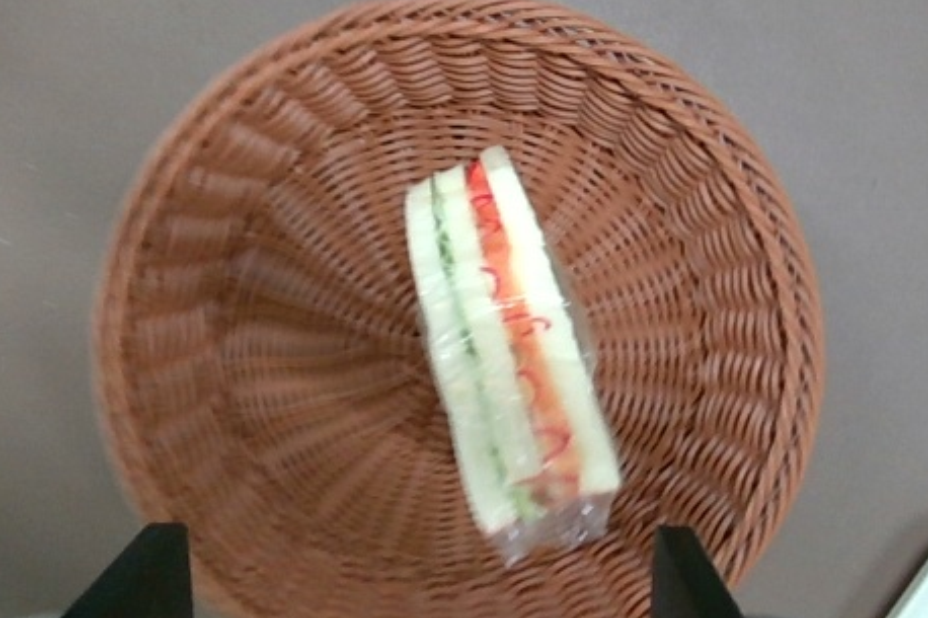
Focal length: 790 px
Compared with the jaws, the brown basket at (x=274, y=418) is off to the left.
The along-axis distance from the fingertips to the brown basket works out to 19.4 cm.
